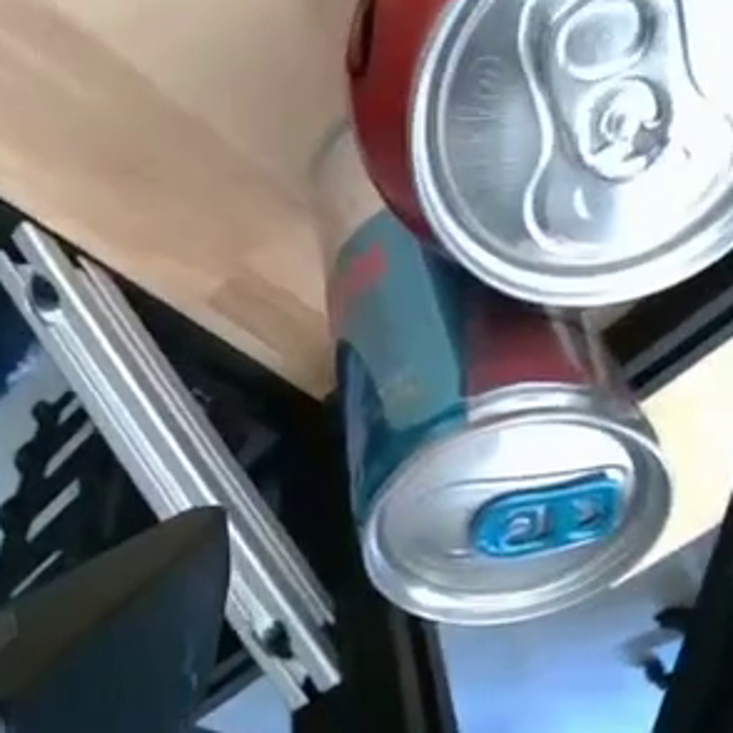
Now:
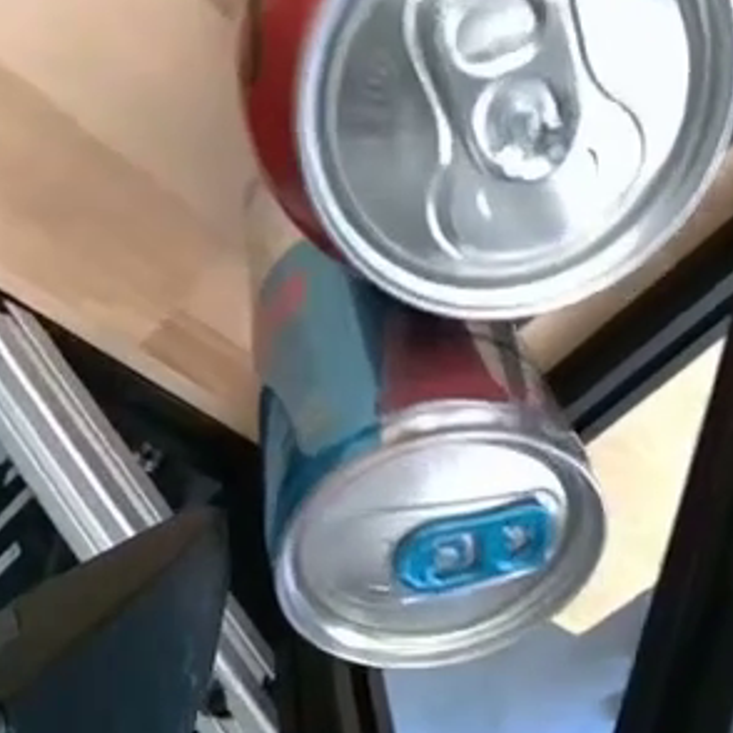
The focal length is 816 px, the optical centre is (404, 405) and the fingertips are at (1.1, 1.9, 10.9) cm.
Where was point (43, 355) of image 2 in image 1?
[115, 309]
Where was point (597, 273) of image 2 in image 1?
[680, 263]
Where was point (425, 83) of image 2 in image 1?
[533, 86]
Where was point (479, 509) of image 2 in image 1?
[553, 483]
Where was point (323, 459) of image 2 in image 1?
[409, 435]
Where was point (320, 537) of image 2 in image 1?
[403, 506]
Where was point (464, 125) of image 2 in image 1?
[567, 126]
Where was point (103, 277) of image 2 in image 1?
[173, 236]
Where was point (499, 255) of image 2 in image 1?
[588, 246]
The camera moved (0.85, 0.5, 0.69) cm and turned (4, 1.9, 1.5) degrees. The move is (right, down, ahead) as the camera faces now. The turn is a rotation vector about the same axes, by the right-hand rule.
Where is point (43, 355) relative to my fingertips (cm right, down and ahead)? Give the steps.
In image 1: (115, 309)
Lens distortion: small
Corrected for the turn = (115, 309) rotated by (-4, -1.9, -1.5) degrees = (84, 374)
Shift in x = 84 - 43 = 41 px
Pixels from centre = 84 - 404 = -320 px
Depth = (focal length * move right - pixels from centre * move ahead) / shift = (816 * 0.85 - (-320) * 0.69) / 41 = (693.6 - (-220.8)) / 41 = 914.4 / 41 = 22.3 cm
Right of the camera = (x - centre x) * depth / focal length = (43 - 404) * 22.3 / 816 = -9.9 cm
Down from the camera = (y - centre y) * depth / focal length = (355 - 405) * 22.3 / 816 = -1.4 cm
From the fingertips = (right, down, depth) - fingertips = (-9.9, -1.4, 22.3) - (1.1, 1.9, 10.9) = (-11.0, -3.3, 11.4) cm
Between the fingers? no
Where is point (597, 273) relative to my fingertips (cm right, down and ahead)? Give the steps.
In image 1: (680, 263)
Lens distortion: small
Corrected for the turn = (680, 263) rotated by (-4, -1.9, -1.5) degrees = (645, 316)
Shift in x = 645 - 597 = 48 px
Pixels from centre = 645 - 404 = 241 px
Depth = (focal length * move right - pixels from centre * move ahead) / shift = (816 * 0.85 - 241 * 0.69) / 48 = (693.6 - 166.29) / 48 = 527.31 / 48 = 11.0 cm
Right of the camera = (x - centre x) * depth / focal length = (597 - 404) * 11.0 / 816 = 2.6 cm
Down from the camera = (y - centre y) * depth / focal length = (273 - 405) * 11.0 / 816 = -1.8 cm
From the fingertips = (right, down, depth) - fingertips = (2.6, -1.8, 11.0) - (1.1, 1.9, 10.9) = (1.5, -3.7, 0.1) cm
Between the fingers? no
